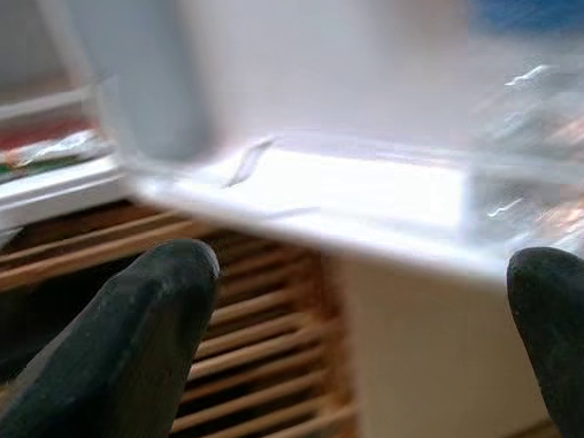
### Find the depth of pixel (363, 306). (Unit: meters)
0.515

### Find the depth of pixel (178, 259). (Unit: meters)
0.086

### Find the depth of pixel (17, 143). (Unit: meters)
0.490

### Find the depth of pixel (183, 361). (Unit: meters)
0.086

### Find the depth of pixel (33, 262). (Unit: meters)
0.422

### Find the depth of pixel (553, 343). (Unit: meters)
0.079

